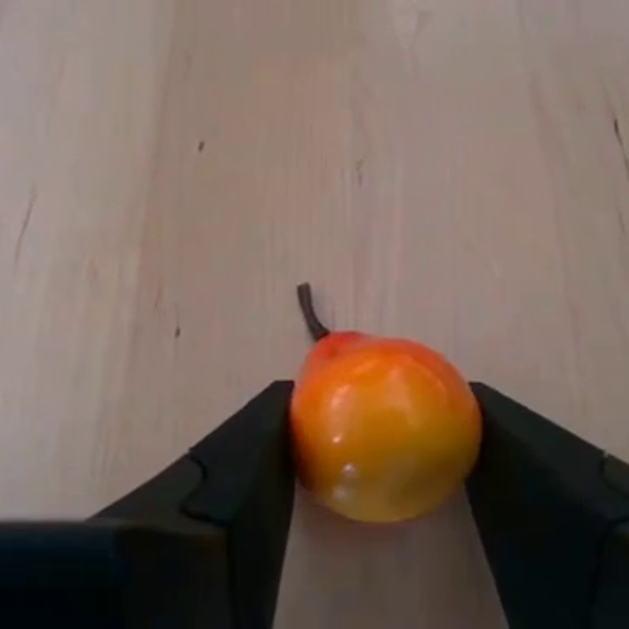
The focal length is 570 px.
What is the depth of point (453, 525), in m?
0.105
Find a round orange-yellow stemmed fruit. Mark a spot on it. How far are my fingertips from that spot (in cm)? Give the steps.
Where the fingertips would meet: pixel (384, 409), depth ≈ 10.9 cm
Round orange-yellow stemmed fruit: pixel (383, 428), depth ≈ 8.6 cm
Forward = object depth - fingertip depth = 8.6 - 10.9 = -2.3 cm
Right of the fingertips ≈ -0.2 cm
Down from the fingertips ≈ -0.1 cm
Straight-line distance = √(forward² + right² + down²) = √((-2.3)² + (-0.2)² + (-0.1)²) = 2.3 cm
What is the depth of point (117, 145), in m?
0.135
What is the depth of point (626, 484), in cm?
6.7
